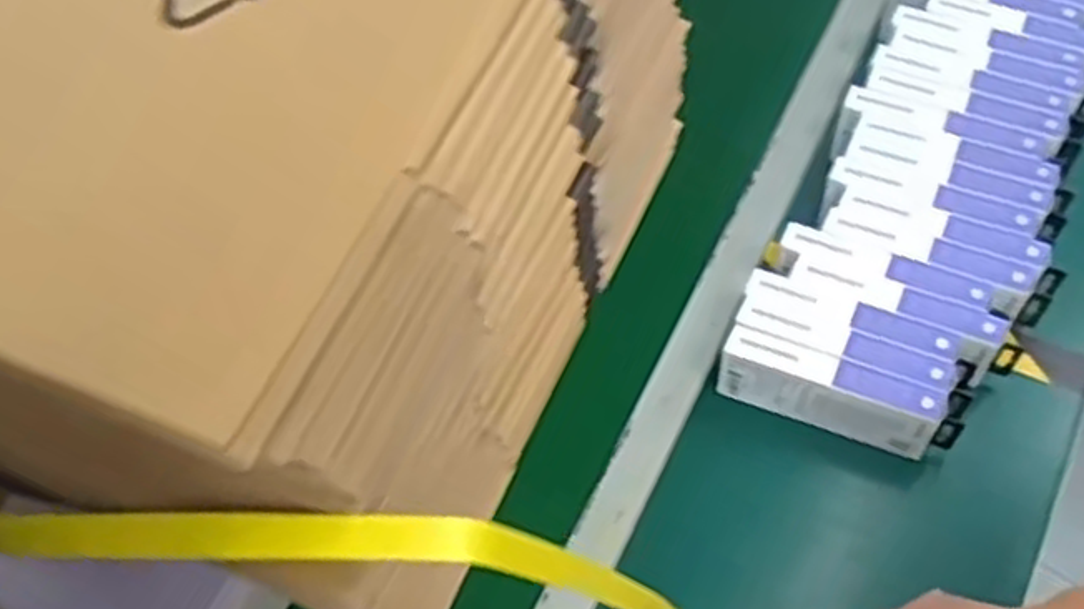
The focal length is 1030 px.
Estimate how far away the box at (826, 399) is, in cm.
81.8
